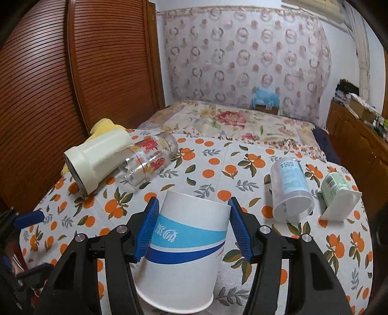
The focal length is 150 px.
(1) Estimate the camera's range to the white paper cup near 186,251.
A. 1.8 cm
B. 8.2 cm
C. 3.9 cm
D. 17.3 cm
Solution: B
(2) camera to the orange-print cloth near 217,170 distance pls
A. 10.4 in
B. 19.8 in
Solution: A
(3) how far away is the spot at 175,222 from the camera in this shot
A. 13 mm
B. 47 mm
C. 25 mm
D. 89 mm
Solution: D
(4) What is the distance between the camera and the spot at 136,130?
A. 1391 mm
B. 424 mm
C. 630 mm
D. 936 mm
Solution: B
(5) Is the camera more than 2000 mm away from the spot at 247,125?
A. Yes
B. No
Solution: B
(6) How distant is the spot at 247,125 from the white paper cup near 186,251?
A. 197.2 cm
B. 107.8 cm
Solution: B
